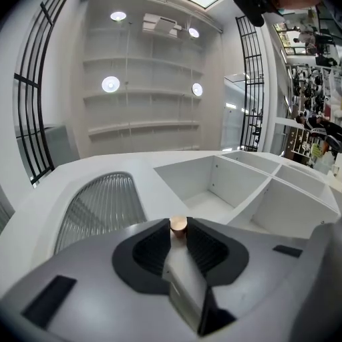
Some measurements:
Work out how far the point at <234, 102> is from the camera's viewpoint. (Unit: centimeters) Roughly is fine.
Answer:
415 cm
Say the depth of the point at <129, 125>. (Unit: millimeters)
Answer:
3696 mm
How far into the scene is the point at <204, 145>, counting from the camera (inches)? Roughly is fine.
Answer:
215 in
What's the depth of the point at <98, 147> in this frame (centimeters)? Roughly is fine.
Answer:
353 cm
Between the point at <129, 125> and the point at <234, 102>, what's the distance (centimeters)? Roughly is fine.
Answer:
539 cm
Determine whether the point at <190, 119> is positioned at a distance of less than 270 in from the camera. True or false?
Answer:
true
